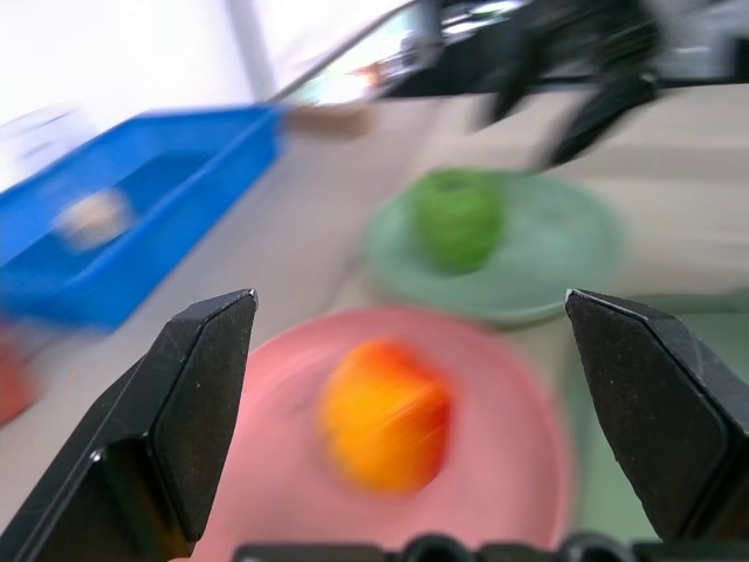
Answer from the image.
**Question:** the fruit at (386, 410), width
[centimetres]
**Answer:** 6.3

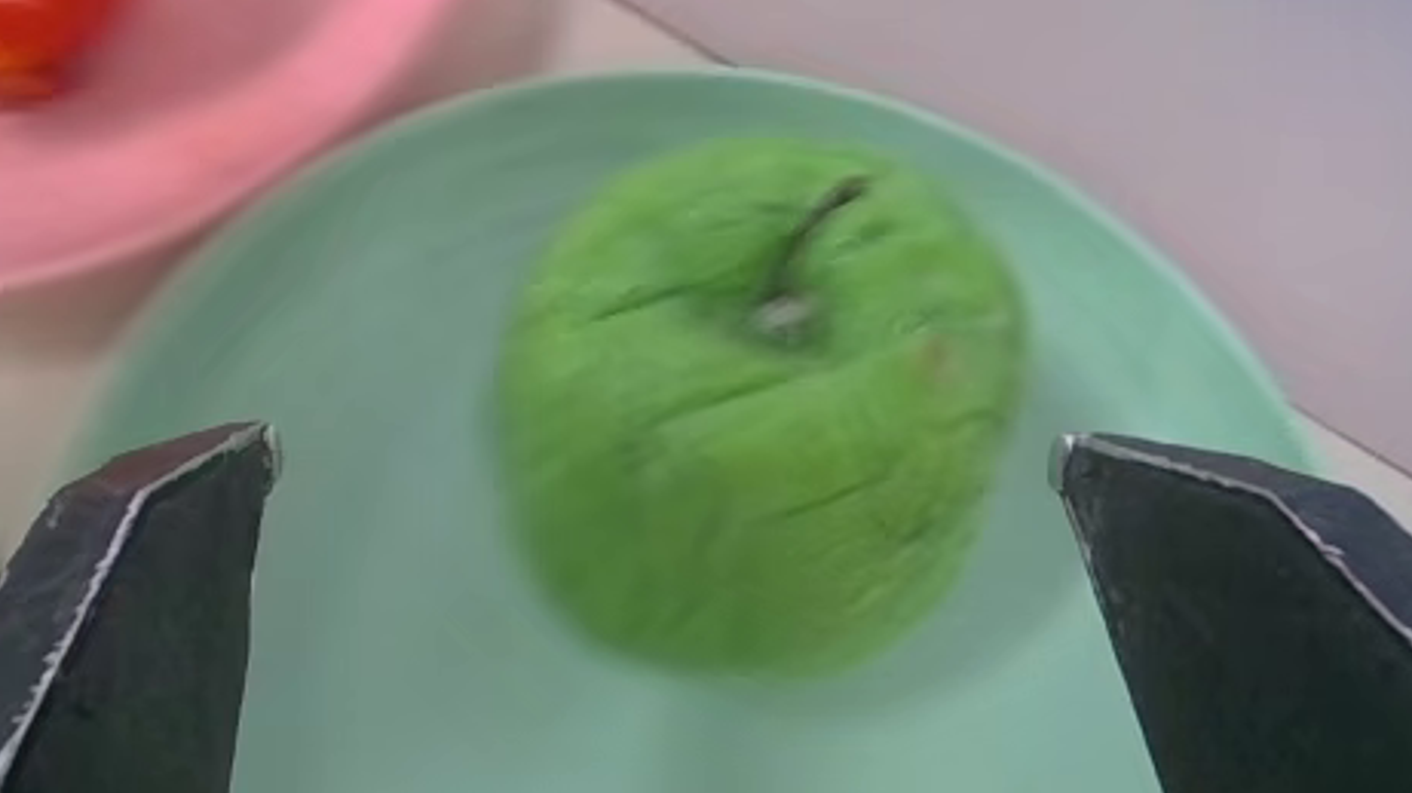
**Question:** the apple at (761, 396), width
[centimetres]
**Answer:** 6.5

